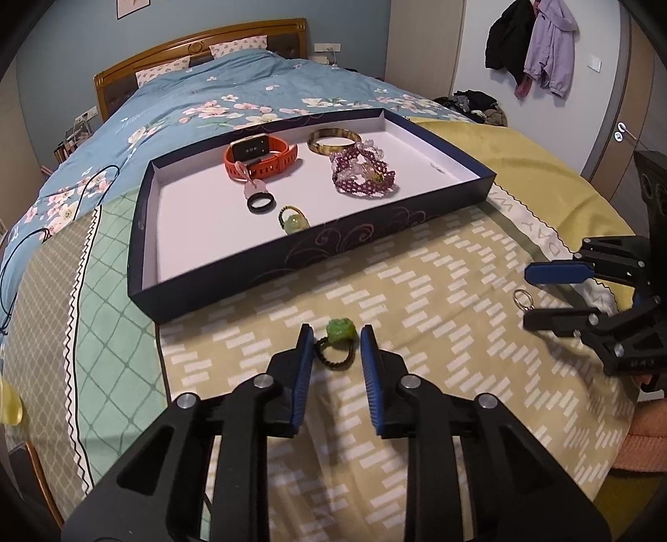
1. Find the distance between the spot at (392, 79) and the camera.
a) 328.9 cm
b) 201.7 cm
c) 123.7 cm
b) 201.7 cm
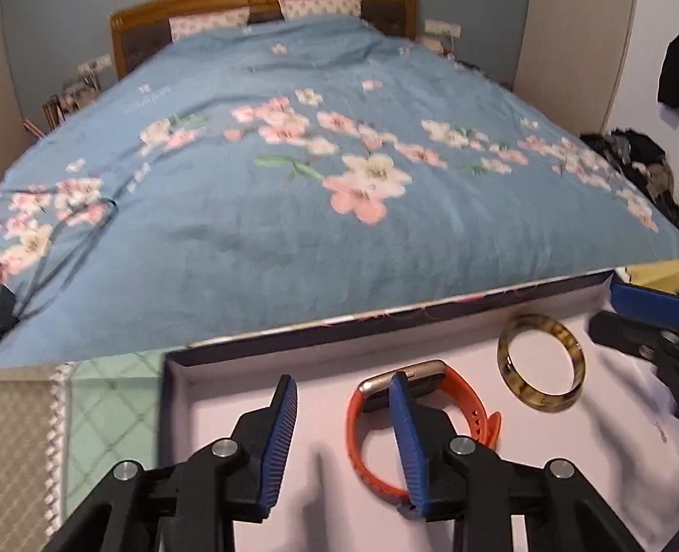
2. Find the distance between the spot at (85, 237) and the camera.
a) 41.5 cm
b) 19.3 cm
a) 41.5 cm
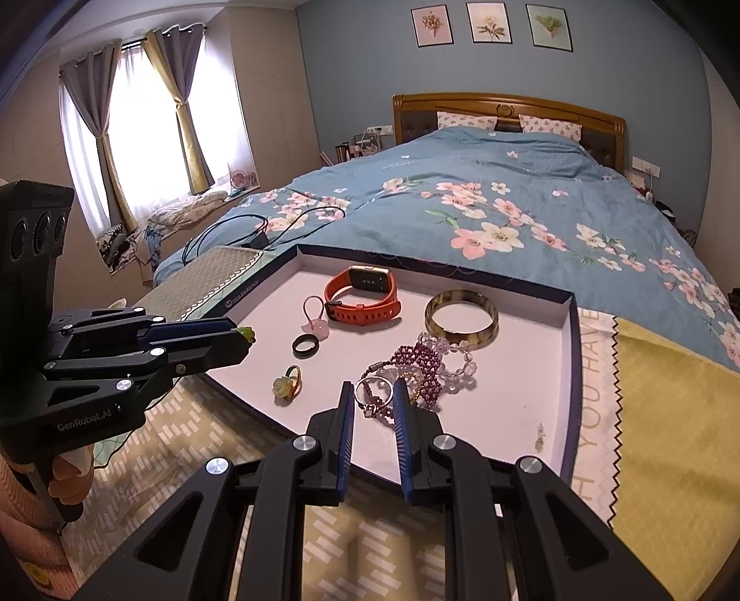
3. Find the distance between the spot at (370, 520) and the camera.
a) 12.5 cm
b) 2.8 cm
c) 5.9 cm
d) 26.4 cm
a) 12.5 cm
